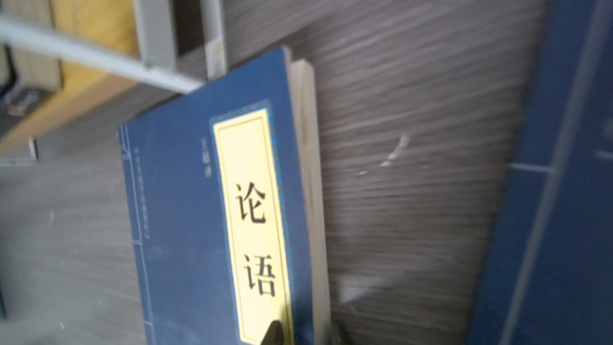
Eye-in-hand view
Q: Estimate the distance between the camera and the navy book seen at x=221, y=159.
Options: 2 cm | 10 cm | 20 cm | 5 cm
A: 10 cm
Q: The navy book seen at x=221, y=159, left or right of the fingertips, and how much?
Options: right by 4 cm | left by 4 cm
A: left by 4 cm
